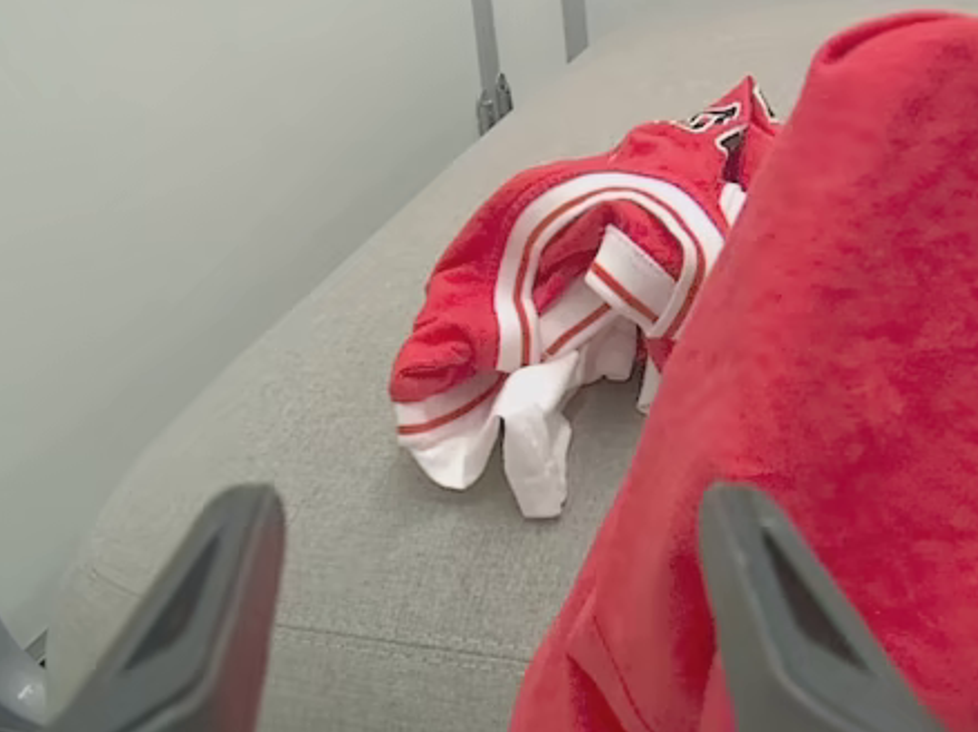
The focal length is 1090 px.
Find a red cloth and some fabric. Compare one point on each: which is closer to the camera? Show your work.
Red cloth: pixel (976, 358), depth ≈ 15.4 cm
Fabric: pixel (499, 376), depth ≈ 41.4 cm
Compare the depths: 15.4 < 41.4
Closer: red cloth
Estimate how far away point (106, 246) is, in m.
0.84
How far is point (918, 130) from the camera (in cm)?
15.3
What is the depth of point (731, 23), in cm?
106.0
